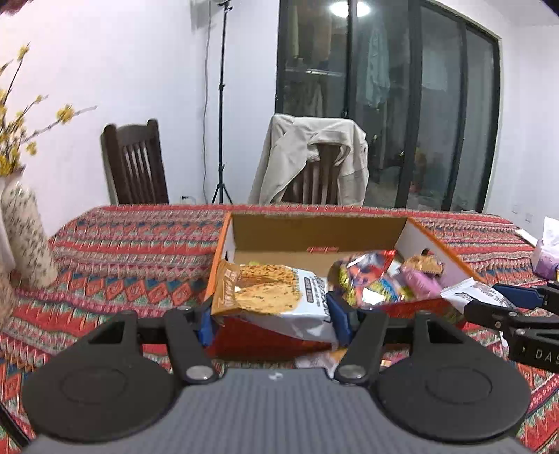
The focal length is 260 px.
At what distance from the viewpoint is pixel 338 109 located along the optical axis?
1890 millimetres

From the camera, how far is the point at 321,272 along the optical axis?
391 mm

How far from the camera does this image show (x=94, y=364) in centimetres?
5.1

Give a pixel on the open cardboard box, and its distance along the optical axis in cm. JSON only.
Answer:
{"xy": [314, 232], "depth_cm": 43.1}

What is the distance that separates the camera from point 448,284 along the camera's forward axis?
304mm

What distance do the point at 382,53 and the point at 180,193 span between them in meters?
2.058

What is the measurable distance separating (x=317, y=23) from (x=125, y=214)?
2.010m

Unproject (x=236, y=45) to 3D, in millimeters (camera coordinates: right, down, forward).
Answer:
(-272, -1248, 1404)

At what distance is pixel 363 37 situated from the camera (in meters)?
1.600

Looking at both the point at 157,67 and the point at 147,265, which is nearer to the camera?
the point at 147,265

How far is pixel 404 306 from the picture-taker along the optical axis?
0.738ft

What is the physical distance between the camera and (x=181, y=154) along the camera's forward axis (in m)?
1.329

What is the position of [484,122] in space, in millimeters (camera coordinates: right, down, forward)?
(2113, -1115, 1841)

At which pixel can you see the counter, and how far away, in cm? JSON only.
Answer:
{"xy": [122, 251], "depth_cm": 40.7}

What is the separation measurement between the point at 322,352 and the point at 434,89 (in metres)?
2.422

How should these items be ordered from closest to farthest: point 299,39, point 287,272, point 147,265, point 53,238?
point 287,272 < point 147,265 < point 53,238 < point 299,39

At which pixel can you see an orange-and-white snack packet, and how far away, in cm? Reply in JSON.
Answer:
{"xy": [271, 297], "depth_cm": 13.5}

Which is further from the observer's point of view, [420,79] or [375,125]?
[375,125]

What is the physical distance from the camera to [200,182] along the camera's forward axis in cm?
165.3

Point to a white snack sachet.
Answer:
(470, 292)

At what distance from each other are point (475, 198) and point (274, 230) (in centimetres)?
283.8
